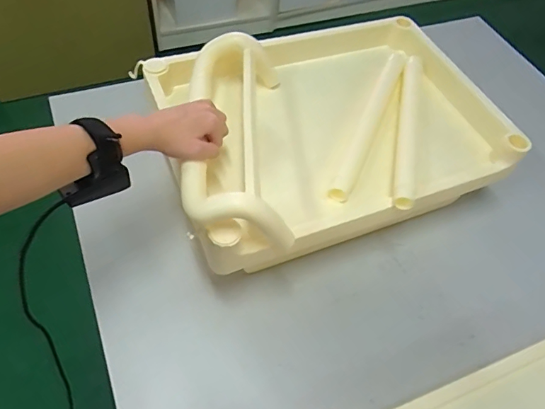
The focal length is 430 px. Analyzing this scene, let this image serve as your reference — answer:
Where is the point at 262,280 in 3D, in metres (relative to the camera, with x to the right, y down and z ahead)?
(-0.014, 0.107, 0.598)

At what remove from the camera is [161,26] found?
195.0cm

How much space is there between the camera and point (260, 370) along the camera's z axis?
0.551m

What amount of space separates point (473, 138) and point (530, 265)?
0.211m

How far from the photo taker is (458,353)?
56.6 cm

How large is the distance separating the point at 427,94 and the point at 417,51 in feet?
0.280

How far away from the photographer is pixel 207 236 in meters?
0.467

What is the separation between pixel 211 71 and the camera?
624 millimetres

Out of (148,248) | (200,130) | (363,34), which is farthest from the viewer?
(363,34)

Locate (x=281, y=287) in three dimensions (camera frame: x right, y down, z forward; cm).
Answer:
(1.2, 11.6, 59.5)

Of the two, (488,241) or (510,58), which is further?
(510,58)

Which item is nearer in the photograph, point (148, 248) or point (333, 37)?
point (148, 248)

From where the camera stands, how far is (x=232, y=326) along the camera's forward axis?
1.888 feet

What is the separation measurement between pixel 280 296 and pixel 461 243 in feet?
0.979

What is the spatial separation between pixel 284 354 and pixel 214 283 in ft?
0.439

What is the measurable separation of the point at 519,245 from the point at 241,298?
0.439 meters

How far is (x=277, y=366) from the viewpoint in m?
0.552

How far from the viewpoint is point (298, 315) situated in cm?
57.9

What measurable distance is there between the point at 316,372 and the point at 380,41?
55.3 centimetres

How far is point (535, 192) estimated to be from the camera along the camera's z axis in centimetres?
73.0

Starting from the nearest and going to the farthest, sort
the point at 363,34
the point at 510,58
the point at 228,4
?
the point at 363,34 < the point at 510,58 < the point at 228,4

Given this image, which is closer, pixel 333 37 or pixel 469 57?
pixel 333 37

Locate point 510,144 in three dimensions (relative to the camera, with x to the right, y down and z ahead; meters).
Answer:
(0.335, -0.084, 0.599)
